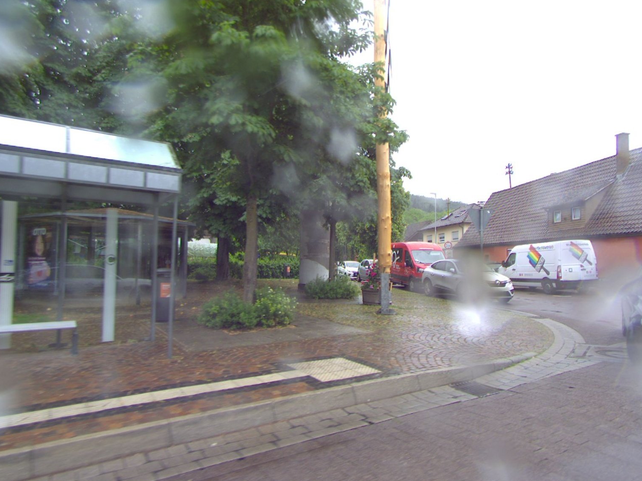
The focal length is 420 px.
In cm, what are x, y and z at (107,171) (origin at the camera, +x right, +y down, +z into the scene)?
(-276, -86, 531)

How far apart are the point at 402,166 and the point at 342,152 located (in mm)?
7454

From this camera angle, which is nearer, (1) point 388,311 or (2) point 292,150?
(2) point 292,150

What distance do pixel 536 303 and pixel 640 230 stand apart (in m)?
11.0

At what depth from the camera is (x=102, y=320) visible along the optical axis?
21.5 feet

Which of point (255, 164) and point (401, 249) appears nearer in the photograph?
point (255, 164)

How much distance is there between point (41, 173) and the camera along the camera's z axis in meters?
4.83

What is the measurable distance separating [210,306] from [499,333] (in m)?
5.75

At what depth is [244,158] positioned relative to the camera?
27.0 feet

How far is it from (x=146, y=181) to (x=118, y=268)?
12043 mm

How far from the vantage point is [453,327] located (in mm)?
8710

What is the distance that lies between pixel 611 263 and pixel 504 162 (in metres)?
17.6

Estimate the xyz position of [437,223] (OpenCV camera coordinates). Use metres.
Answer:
(16.35, -2.33, 59.68)

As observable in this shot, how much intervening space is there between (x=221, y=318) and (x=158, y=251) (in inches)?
353

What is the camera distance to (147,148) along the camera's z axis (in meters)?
5.96

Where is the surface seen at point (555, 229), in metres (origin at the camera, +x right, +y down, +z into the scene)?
(14.52, -0.66, 26.43)

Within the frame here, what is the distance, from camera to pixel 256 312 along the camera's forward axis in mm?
8481

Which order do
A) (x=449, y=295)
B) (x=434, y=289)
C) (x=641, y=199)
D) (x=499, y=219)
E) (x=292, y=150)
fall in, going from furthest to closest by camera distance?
(x=499, y=219)
(x=641, y=199)
(x=434, y=289)
(x=449, y=295)
(x=292, y=150)

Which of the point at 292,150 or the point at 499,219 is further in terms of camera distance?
the point at 499,219

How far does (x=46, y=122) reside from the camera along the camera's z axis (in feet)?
18.0

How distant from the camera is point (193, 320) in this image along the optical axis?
886 centimetres

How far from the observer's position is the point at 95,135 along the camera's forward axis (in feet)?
18.9

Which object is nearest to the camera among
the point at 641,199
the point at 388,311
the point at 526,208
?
the point at 388,311
